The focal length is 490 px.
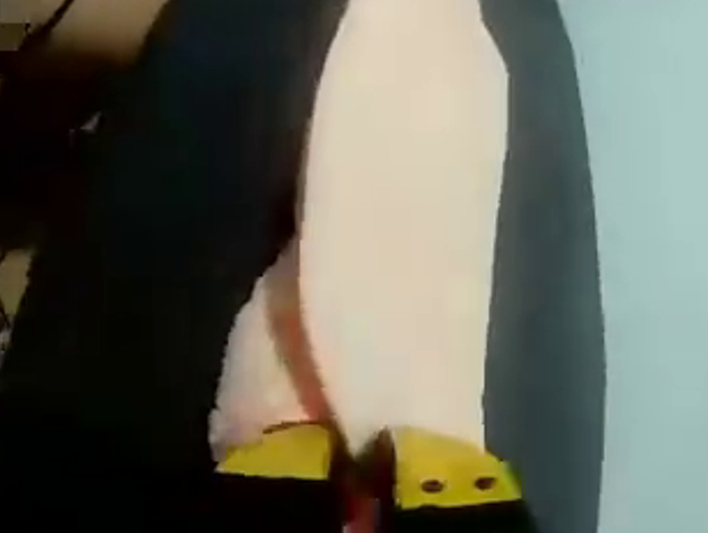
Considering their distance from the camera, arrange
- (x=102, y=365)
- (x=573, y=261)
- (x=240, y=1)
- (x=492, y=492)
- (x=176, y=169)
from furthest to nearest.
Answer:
(x=573, y=261) → (x=240, y=1) → (x=176, y=169) → (x=102, y=365) → (x=492, y=492)

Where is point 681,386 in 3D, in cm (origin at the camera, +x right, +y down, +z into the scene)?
(45.1, 18.5, 55.7)

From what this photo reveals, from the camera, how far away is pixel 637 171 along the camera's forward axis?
714 mm

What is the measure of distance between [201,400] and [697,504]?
2.176 ft

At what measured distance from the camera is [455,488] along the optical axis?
0.089m

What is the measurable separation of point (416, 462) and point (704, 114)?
86.1cm

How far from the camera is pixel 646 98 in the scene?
2.424ft

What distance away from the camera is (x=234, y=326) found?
145 millimetres

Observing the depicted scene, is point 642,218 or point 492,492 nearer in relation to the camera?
point 492,492

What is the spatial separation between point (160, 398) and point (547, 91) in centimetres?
60.8

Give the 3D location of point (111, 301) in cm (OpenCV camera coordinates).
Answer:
(-6.5, 1.1, 12.0)

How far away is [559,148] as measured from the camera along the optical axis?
22.34 inches

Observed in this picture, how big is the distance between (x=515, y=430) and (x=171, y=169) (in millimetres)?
294

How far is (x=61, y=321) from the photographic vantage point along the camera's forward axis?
11.1cm

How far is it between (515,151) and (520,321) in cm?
15.2

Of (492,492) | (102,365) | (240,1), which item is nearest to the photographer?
(492,492)

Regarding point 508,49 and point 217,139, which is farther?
point 508,49

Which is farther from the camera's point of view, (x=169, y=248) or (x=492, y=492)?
(x=169, y=248)

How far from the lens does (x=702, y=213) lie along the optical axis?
61.5cm

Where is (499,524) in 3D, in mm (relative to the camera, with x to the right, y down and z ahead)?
(25, 47, 75)

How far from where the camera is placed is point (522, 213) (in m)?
0.397

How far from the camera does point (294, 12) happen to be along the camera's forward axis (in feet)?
0.616

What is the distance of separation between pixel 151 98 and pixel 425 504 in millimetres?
133
